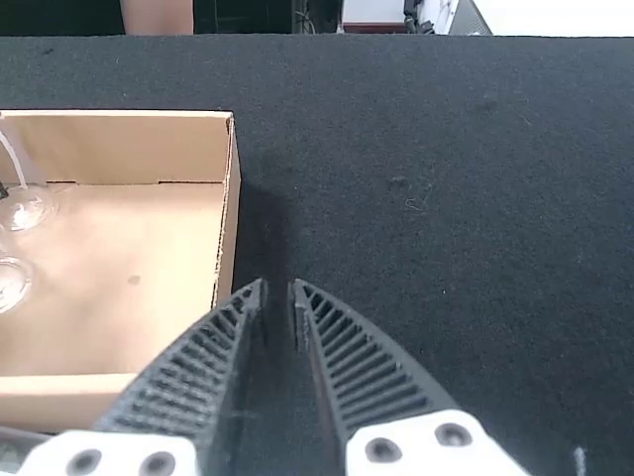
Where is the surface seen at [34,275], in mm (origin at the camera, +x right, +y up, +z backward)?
(-142, -21, -231)

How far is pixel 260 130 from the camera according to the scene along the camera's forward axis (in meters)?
0.303

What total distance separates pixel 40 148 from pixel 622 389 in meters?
0.314

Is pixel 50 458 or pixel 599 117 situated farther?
pixel 599 117

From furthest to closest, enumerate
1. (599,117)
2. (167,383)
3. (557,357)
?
1. (599,117)
2. (557,357)
3. (167,383)

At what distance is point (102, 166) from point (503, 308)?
0.230m

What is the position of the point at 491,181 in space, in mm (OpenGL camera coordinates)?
(112, 32, -278)

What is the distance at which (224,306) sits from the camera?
12.4 cm

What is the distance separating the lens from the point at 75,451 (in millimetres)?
76

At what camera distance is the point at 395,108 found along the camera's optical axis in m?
0.320

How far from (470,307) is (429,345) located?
31 mm

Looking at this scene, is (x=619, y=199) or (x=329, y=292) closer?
(x=329, y=292)

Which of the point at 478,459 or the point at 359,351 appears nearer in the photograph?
the point at 478,459

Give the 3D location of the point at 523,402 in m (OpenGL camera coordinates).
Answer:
(0.094, -0.075, -0.199)

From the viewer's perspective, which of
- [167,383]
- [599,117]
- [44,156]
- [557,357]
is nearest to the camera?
[167,383]

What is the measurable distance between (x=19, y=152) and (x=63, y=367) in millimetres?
121

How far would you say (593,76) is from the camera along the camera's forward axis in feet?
1.132

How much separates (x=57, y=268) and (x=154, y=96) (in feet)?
0.485

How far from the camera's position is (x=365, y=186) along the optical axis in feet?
0.900

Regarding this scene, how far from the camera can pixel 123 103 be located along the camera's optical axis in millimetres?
318

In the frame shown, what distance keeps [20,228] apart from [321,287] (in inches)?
6.65

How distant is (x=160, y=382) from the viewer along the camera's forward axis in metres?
0.097

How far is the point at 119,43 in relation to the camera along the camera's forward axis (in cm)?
36.4
